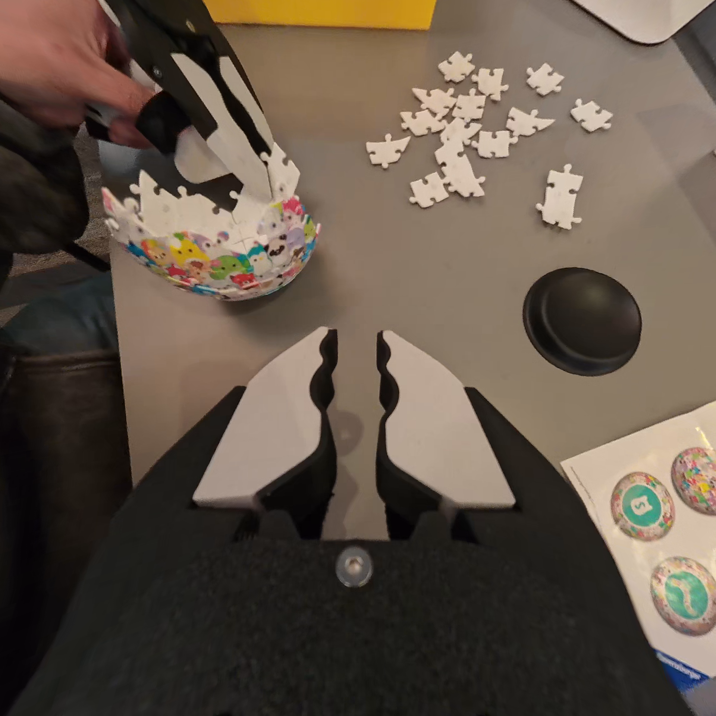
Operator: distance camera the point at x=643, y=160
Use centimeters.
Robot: 27.5 centimeters.
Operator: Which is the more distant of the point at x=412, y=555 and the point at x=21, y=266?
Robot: The point at x=21, y=266.
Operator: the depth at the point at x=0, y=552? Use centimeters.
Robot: 21.2 centimeters.
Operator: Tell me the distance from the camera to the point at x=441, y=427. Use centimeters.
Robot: 8.0 centimeters.
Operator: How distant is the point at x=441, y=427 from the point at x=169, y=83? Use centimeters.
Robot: 24.6 centimeters.
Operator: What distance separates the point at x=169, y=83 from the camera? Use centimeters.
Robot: 17.8 centimeters.
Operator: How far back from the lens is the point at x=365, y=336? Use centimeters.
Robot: 24.1 centimeters.
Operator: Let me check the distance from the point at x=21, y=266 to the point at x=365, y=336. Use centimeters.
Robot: 140.4 centimeters.
